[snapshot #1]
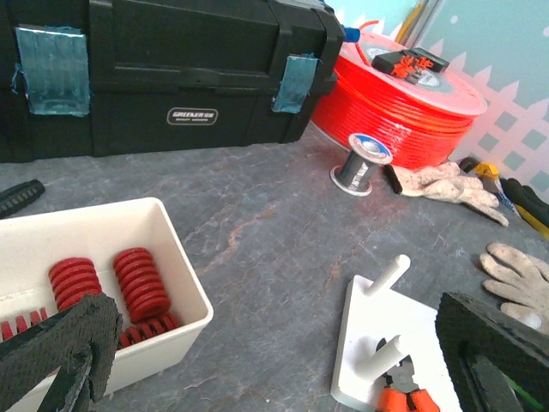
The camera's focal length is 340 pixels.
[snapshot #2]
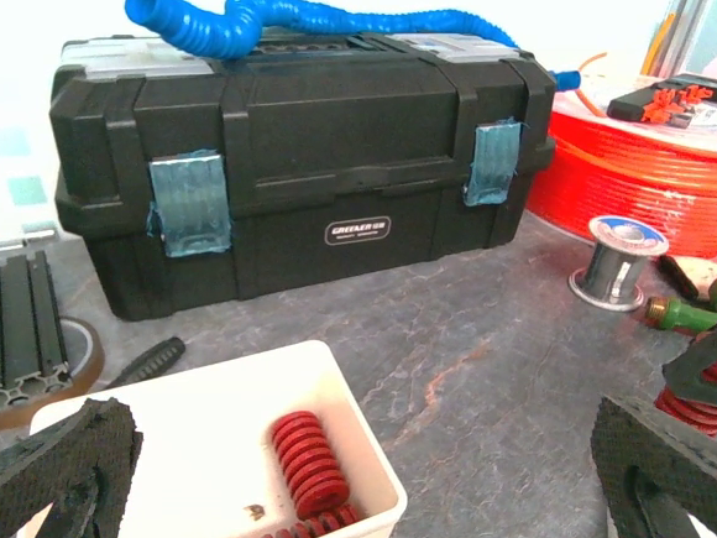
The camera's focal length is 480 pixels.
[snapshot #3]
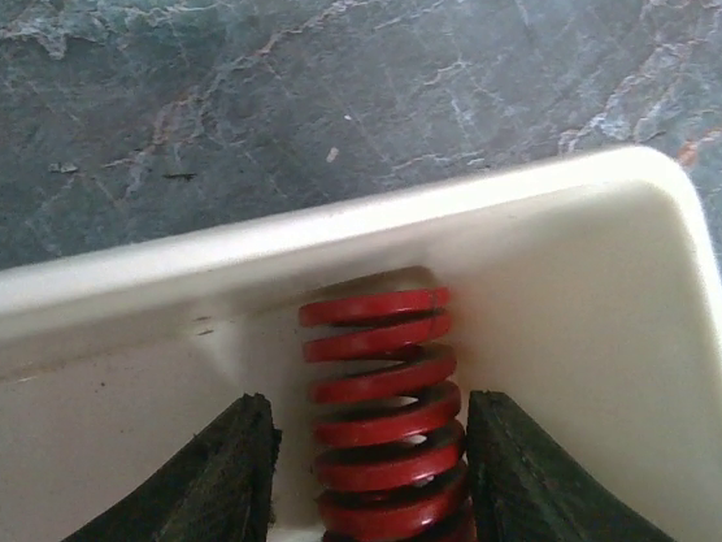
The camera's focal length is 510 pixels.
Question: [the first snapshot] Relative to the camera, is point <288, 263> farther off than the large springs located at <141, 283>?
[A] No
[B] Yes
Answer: B

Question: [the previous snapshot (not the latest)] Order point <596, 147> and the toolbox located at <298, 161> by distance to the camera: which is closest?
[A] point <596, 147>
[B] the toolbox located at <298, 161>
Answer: B

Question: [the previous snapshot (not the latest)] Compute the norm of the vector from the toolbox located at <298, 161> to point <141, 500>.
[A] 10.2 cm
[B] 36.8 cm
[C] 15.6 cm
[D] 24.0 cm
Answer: D

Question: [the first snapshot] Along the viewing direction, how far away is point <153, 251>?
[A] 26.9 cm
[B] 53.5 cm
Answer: A

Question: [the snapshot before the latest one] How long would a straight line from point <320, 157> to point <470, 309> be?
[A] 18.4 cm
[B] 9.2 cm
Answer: A

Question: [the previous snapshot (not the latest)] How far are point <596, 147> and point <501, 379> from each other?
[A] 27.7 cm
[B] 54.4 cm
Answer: A

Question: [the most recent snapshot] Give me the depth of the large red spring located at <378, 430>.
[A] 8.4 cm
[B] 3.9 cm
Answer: A

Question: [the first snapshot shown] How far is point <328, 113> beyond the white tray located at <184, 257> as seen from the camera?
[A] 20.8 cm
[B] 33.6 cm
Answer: B

